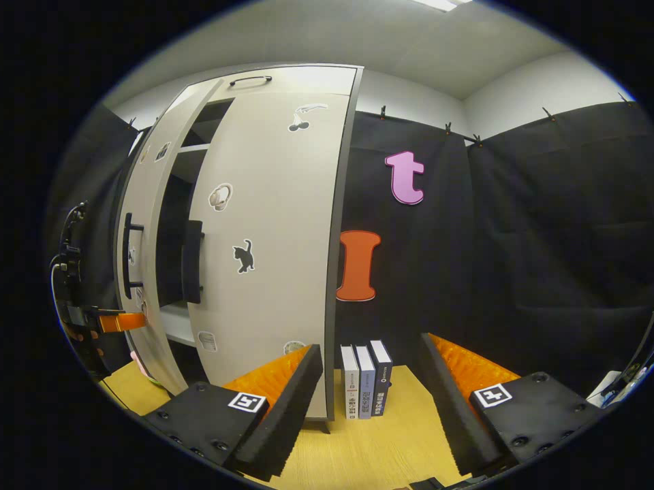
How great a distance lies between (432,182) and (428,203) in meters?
0.126

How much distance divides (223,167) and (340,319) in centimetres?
68.5

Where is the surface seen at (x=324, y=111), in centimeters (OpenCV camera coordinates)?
(-1.8, -29.7, 35.1)

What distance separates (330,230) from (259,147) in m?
0.215

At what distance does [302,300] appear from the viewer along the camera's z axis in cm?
33.6

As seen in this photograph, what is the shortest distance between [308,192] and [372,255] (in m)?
0.525

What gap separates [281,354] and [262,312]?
0.092 metres

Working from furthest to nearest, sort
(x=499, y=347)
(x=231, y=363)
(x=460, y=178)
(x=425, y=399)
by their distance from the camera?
(x=460, y=178), (x=499, y=347), (x=425, y=399), (x=231, y=363)

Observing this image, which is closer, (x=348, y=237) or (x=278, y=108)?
(x=278, y=108)

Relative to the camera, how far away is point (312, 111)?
35.1 cm

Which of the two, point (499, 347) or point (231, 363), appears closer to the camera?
point (231, 363)

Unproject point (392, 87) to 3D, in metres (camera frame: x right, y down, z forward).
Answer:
(0.464, -1.536, 1.317)

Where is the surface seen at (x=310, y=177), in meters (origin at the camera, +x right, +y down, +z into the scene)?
(-0.029, -0.127, 0.344)

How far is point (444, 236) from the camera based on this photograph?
82.1 cm

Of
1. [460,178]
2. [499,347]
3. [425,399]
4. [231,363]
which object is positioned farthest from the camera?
[460,178]

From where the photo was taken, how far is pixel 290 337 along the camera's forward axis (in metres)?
0.333

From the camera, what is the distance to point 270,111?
34.8cm

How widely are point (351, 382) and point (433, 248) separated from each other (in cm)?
66.4

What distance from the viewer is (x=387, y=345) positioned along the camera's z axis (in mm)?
776

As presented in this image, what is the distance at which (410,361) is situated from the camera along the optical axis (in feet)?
2.538

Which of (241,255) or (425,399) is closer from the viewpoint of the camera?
(241,255)

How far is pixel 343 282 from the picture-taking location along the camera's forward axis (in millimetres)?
764

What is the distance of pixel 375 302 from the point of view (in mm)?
787
